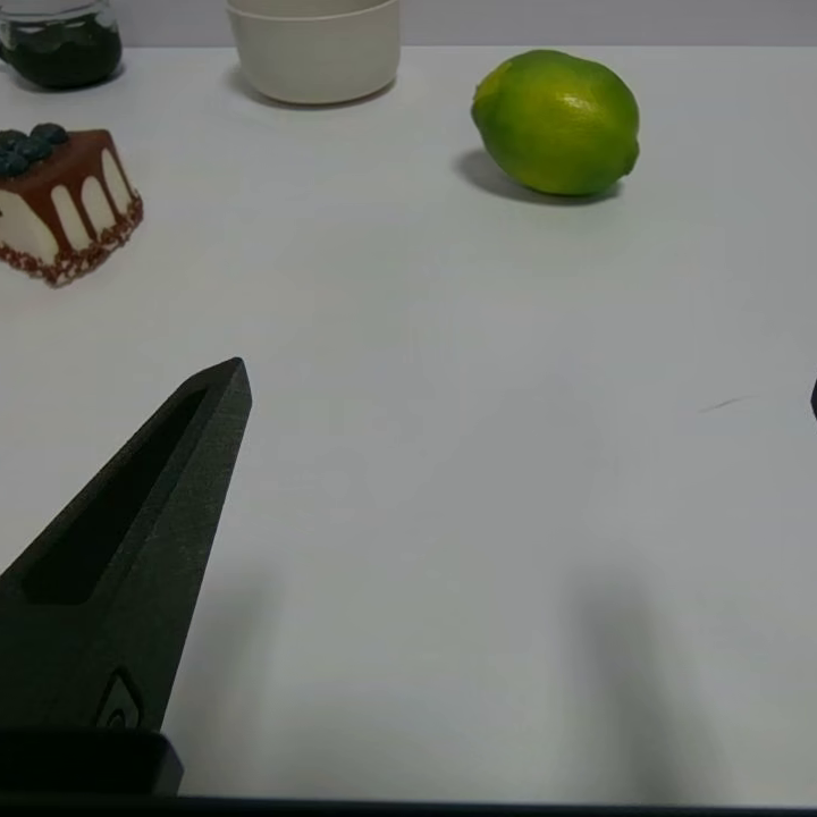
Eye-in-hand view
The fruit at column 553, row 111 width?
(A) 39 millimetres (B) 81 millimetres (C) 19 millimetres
B
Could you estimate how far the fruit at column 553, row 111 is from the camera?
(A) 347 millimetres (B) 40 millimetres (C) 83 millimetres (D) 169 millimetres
A
